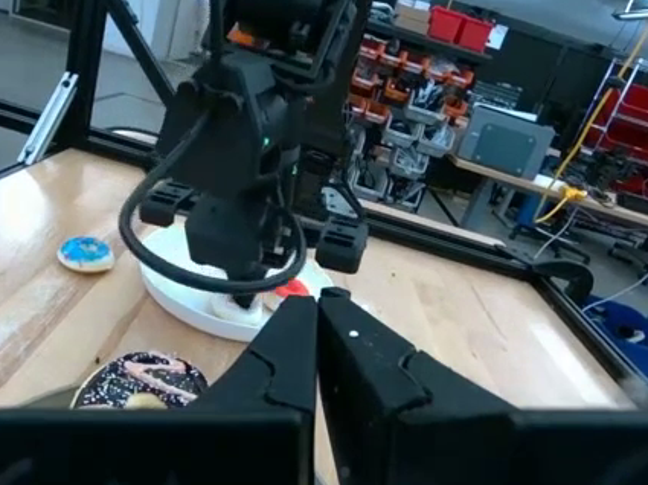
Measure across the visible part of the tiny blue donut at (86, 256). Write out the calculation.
True size ~ 4.6 cm
Opposite edges: (58, 254), (112, 254)
Apparent size = 112 - 58 = 54 px
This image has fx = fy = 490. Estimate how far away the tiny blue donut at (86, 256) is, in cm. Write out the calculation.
Distance from the camera = focal length * true size / apparent size = 490 * 4.6 / 54 = 41.7 cm
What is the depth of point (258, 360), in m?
0.07
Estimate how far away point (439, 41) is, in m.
2.03
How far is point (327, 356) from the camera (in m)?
0.09
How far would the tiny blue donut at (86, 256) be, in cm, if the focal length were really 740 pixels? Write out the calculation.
Distance from the camera = focal length * true size / apparent size = 740 * 4.6 / 54 = 63.0 cm
